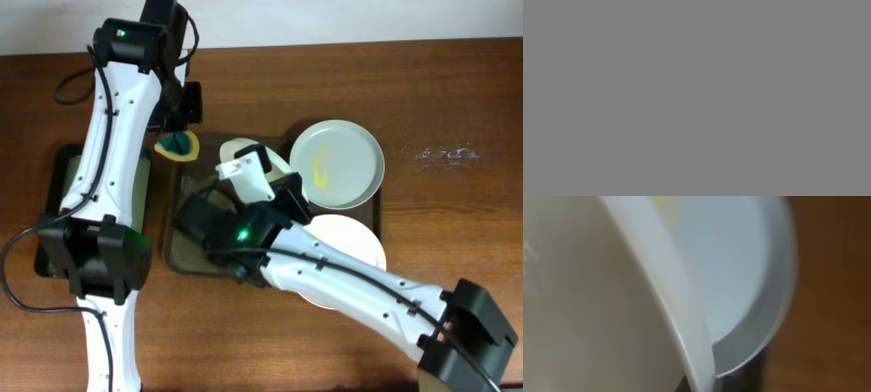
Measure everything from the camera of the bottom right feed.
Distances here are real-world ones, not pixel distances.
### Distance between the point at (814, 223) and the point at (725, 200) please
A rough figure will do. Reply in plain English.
approx 13 cm

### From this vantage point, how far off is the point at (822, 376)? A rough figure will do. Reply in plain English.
I'd estimate 40 cm.

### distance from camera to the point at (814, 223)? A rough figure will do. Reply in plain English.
Maybe 44 cm.

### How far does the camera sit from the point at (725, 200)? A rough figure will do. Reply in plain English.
I'd estimate 35 cm.

